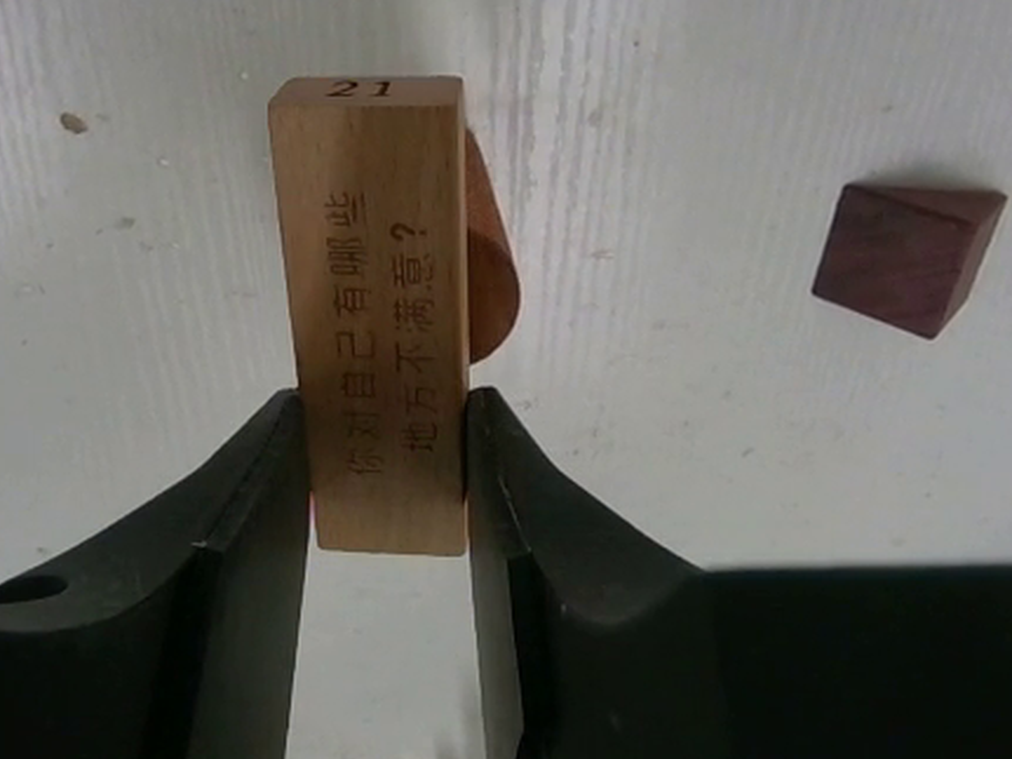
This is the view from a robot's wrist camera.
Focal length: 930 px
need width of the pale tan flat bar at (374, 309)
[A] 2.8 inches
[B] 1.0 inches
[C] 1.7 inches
B
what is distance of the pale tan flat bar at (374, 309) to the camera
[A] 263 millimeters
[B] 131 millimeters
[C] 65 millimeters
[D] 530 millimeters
B
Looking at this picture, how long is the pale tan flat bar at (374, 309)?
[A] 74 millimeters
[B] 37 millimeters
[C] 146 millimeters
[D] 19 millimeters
A
